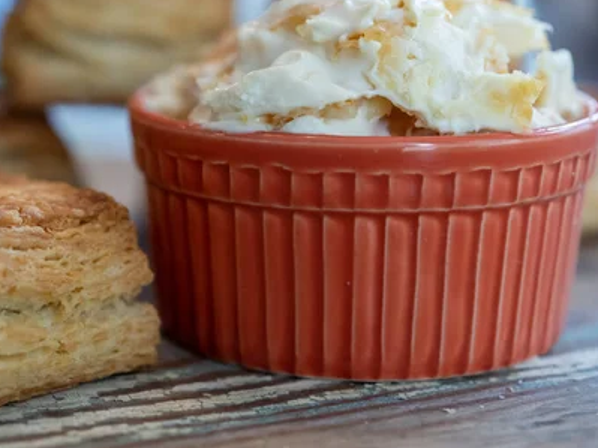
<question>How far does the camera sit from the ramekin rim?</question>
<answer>0.300 m</answer>
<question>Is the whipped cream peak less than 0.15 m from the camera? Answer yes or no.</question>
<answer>no</answer>
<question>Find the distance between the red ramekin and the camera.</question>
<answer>0.308 m</answer>
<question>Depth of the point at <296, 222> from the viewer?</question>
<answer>0.311 m</answer>
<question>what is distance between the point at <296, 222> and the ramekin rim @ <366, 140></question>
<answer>0.023 m</answer>
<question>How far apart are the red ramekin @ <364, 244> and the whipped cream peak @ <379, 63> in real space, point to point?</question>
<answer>0.035 m</answer>
